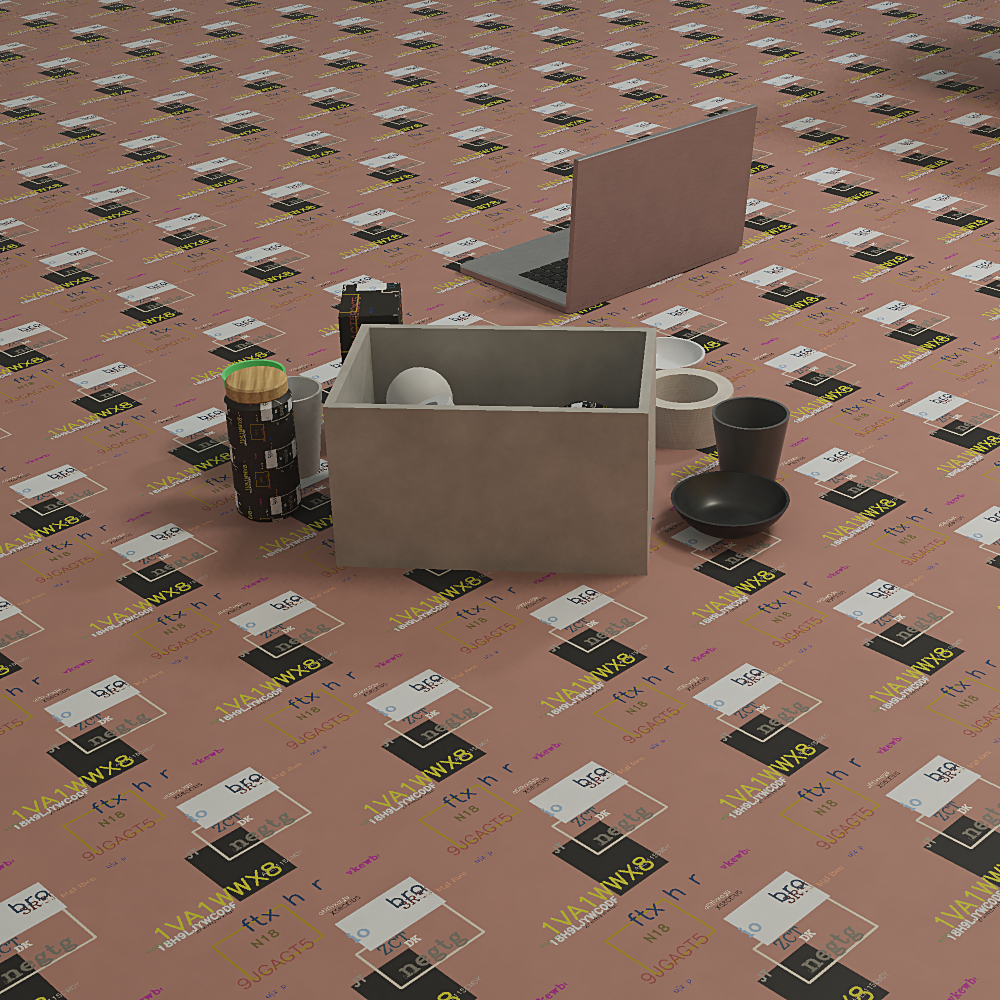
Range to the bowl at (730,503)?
The bowl at (730,503) sits about 1.80m away.
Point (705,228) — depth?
It's 2.38m away.
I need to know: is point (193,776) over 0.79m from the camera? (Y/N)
Y.
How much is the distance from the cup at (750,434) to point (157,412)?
Estimated: 0.70m.
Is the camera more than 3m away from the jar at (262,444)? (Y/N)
N.
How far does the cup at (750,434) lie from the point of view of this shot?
Roughly 1.79m.
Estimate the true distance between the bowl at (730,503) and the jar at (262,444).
0.47m or so.
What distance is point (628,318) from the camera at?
That's 2.26m.
